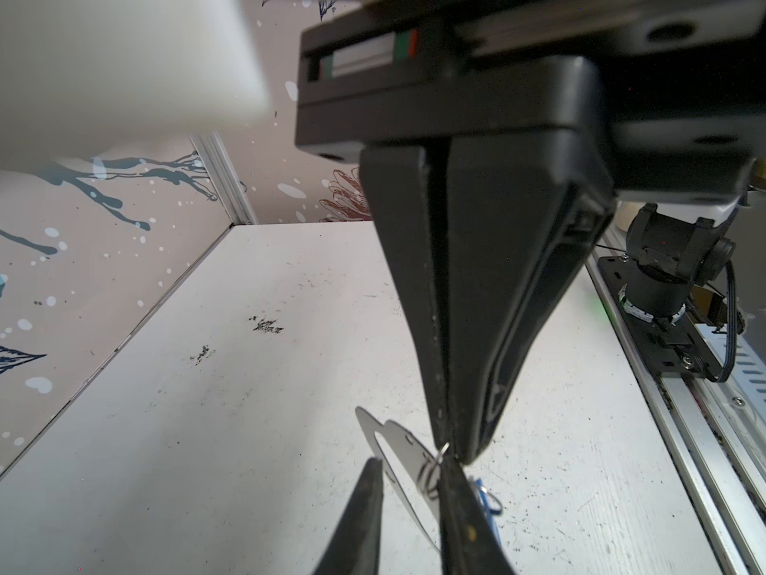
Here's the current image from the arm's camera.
(1) How far is it, along the gripper's heading, from the fingertips to the thin silver strip @ (714, 523)? Report lengths in inches. Answer in JSON.
Solution: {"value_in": 3.5}
(2) From the wrist camera, does the thin silver strip @ (714, 523) show up left or right of the gripper? Answer in JSON.
Solution: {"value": "right"}
(3) Up or down, and how much, to bring the fingers in line with the thin silver strip @ (714, 523) in the wrist camera picture? Report lengths in inches. Answer in JSON. Use signs: + is up.
Solution: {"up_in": -7.8}
